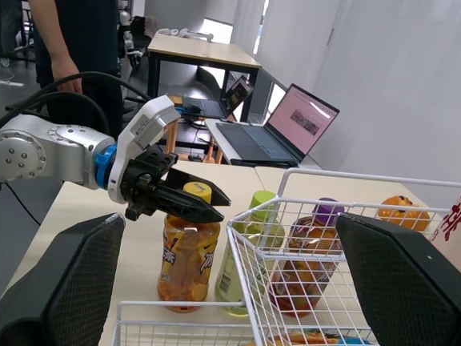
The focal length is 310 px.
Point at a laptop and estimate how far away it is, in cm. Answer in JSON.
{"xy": [301, 116], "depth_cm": 115.7}
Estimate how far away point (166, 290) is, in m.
0.364
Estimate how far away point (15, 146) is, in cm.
29.6
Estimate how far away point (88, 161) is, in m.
0.314
